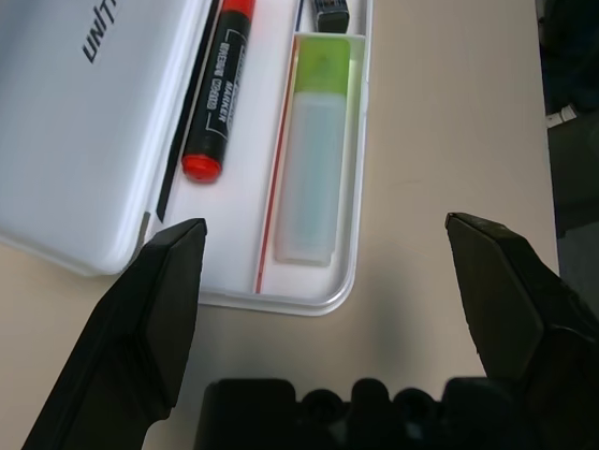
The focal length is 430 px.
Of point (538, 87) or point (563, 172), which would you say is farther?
point (563, 172)

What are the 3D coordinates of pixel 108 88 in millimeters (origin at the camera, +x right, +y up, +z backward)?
(-74, 53, -163)

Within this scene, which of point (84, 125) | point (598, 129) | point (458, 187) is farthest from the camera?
point (598, 129)

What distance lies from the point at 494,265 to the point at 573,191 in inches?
12.37

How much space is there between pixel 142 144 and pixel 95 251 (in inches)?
2.07

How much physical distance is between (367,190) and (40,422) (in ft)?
0.497

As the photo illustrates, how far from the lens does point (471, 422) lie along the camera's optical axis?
6.0cm

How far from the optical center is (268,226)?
7.14 inches

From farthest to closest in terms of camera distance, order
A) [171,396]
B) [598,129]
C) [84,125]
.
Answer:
[598,129] → [84,125] → [171,396]

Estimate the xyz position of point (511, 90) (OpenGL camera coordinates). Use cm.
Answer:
(10.5, 6.7, -21.0)

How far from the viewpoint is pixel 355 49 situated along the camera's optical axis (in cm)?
21.1

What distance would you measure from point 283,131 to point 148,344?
0.449 ft

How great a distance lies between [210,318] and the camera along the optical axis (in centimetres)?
17.0

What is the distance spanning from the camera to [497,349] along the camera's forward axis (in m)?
0.095

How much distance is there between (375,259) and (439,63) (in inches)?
4.42

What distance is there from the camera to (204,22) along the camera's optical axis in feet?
0.706

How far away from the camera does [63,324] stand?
0.168 m

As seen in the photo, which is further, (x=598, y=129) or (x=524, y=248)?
(x=598, y=129)

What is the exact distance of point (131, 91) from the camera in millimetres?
176

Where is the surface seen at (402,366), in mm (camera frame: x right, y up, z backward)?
(39, -53, -162)

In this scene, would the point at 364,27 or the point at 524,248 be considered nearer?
the point at 524,248

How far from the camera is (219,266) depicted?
175 millimetres

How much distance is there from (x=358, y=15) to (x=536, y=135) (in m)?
0.111
